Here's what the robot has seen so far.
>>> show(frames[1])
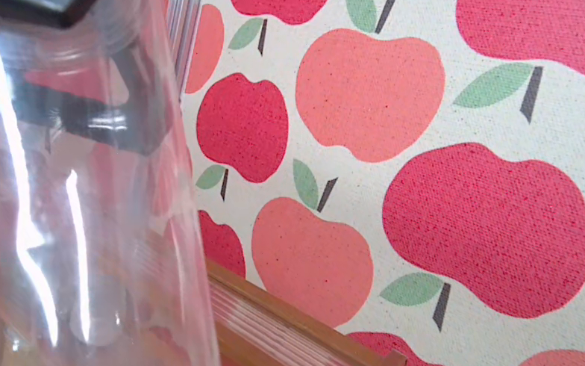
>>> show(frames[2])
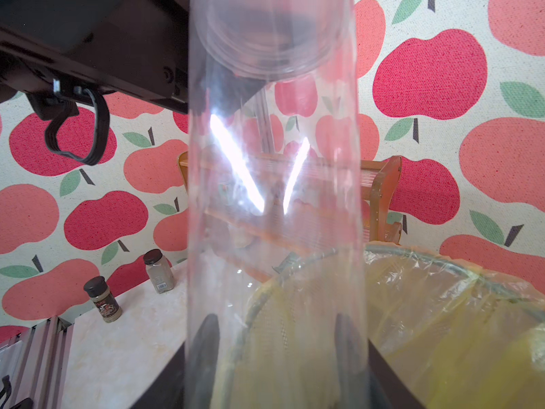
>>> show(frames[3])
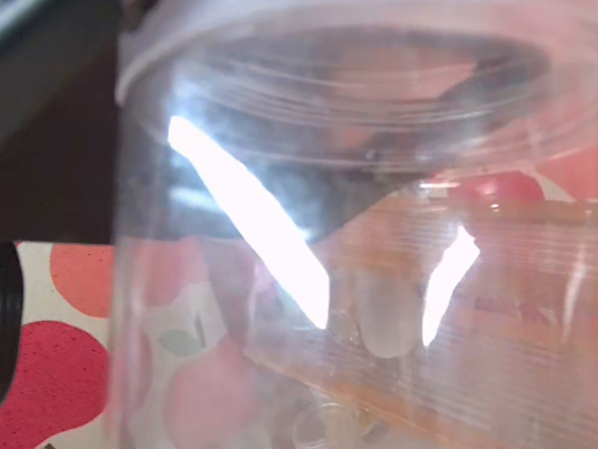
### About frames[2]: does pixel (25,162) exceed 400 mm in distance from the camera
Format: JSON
{"estimate": true}

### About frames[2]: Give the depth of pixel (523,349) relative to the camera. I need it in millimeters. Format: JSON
{"estimate_mm": 153}

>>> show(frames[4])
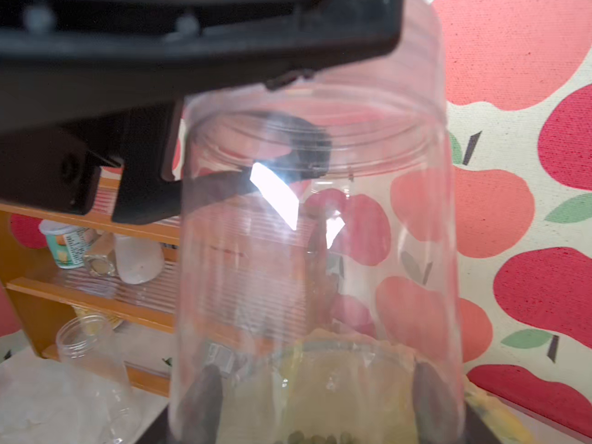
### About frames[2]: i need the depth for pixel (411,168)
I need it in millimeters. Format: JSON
{"estimate_mm": 483}

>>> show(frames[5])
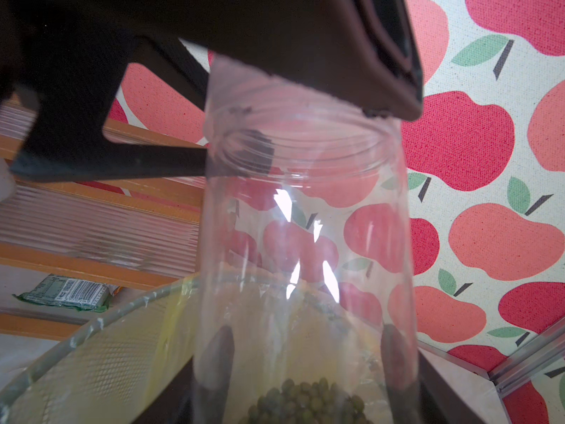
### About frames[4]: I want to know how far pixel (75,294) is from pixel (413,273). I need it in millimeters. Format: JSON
{"estimate_mm": 544}

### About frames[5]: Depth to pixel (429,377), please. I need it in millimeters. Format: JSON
{"estimate_mm": 65}

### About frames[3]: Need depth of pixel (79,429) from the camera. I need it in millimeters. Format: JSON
{"estimate_mm": 742}

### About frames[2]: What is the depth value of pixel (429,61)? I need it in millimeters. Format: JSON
{"estimate_mm": 394}

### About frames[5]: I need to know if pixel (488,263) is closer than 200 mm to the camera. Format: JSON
{"estimate": false}

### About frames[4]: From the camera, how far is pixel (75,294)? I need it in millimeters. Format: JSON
{"estimate_mm": 474}

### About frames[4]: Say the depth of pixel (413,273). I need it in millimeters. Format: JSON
{"estimate_mm": 63}

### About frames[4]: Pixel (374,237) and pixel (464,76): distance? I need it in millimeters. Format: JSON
{"estimate_mm": 425}

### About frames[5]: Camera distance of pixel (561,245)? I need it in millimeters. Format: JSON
{"estimate_mm": 389}

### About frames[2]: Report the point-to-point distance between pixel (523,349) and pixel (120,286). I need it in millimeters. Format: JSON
{"estimate_mm": 839}

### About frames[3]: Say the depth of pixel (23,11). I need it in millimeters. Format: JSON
{"estimate_mm": 48}

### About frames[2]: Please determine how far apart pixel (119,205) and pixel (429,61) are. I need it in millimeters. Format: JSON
{"estimate_mm": 774}

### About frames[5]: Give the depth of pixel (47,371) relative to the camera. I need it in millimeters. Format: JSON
{"estimate_mm": 135}

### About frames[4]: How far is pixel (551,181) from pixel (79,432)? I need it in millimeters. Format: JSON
{"estimate_mm": 723}

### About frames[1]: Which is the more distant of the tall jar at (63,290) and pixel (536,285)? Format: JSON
{"estimate": "pixel (536,285)"}

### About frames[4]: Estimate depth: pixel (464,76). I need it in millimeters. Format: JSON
{"estimate_mm": 384}

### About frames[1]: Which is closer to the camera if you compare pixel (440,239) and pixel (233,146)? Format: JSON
{"estimate": "pixel (440,239)"}

